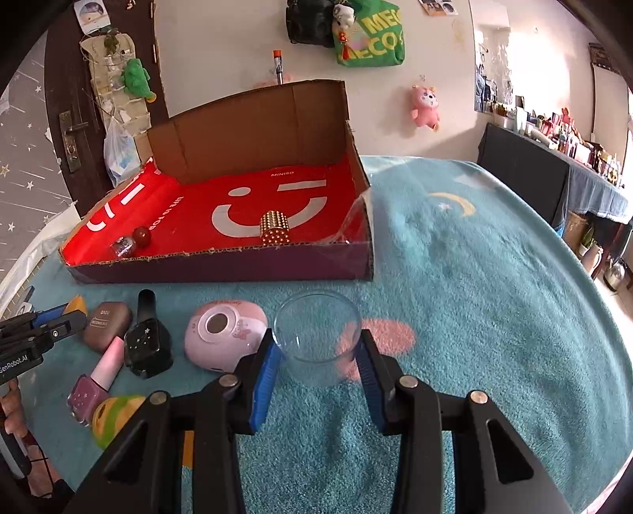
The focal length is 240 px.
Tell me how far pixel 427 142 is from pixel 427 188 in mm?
1118

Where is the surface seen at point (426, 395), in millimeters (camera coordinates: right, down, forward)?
(36, 41, 68)

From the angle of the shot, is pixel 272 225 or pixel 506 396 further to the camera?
pixel 272 225

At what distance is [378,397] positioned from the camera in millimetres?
74

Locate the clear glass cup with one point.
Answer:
[319, 336]

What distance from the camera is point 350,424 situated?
10.1 cm

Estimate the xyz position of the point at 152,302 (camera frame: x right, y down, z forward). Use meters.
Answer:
(-0.133, 0.022, 0.163)

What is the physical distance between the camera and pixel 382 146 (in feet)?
3.74

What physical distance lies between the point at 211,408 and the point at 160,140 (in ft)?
1.49

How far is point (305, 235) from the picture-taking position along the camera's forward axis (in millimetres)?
215

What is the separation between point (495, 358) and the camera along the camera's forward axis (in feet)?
0.37

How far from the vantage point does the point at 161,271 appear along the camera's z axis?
16.9 cm

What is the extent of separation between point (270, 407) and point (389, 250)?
0.483 feet

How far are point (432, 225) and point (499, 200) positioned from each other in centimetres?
15.6

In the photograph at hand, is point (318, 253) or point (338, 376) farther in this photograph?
point (318, 253)

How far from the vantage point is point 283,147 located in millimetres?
338

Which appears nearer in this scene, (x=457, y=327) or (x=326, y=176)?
(x=457, y=327)

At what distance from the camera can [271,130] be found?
31.9 centimetres
